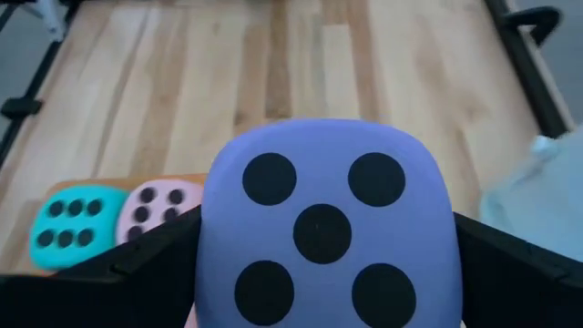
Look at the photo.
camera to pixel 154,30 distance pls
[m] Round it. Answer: 0.51 m
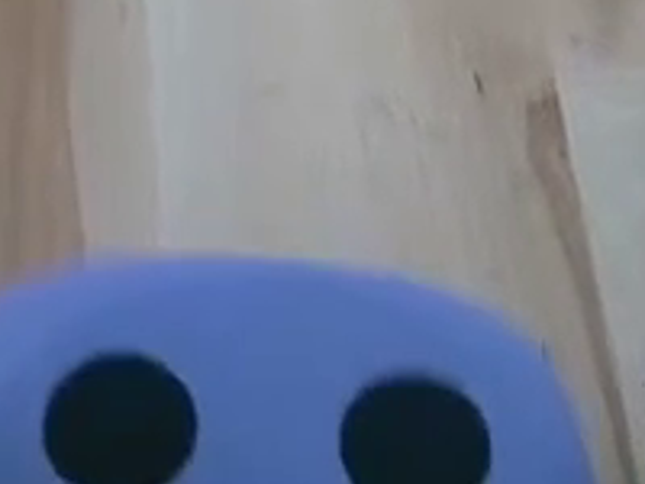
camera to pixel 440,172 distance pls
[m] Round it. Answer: 0.22 m
